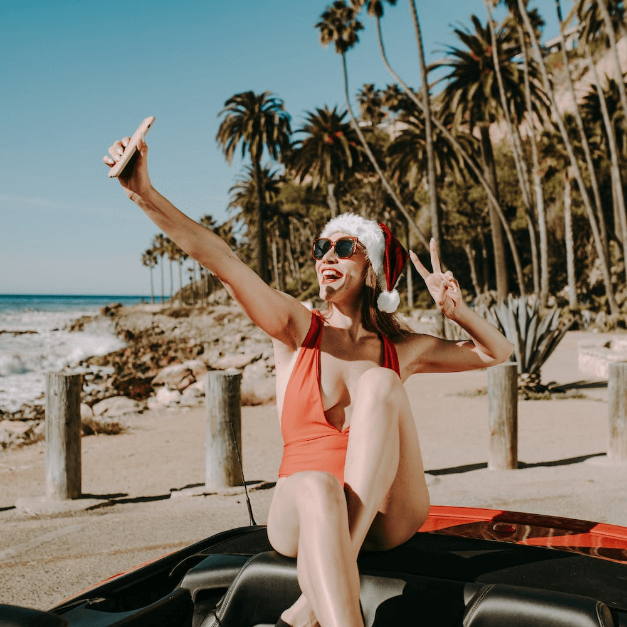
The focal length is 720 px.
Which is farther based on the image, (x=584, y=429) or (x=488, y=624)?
(x=584, y=429)

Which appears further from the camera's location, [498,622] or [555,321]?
[555,321]

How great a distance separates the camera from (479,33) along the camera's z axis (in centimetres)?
2725

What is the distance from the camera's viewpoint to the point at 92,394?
52.7ft

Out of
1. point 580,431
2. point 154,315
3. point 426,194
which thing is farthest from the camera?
point 154,315

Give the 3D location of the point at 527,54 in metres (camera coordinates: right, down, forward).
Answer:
(7.79, -9.41, 26.08)

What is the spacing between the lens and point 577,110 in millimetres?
24094

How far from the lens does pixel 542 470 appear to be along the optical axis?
6488 millimetres

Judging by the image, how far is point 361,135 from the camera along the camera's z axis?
26703 mm

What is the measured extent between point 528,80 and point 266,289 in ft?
90.7

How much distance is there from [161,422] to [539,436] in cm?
557

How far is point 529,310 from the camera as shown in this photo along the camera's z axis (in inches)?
459

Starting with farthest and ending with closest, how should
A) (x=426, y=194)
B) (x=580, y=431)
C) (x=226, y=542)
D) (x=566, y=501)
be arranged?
(x=426, y=194) → (x=580, y=431) → (x=566, y=501) → (x=226, y=542)

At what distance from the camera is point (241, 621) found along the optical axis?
1.72 metres

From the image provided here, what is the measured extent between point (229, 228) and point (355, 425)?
7243 cm

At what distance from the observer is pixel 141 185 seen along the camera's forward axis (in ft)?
6.74

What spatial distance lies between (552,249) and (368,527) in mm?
44500

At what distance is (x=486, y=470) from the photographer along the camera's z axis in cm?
651

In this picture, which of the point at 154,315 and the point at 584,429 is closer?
the point at 584,429

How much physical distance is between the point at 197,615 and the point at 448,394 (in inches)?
403

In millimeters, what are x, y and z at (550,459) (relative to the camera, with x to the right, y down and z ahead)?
(2329, 1434, 7051)

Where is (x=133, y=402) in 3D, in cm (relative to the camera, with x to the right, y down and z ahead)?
(-334, 166, 1330)

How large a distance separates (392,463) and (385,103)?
52066 mm
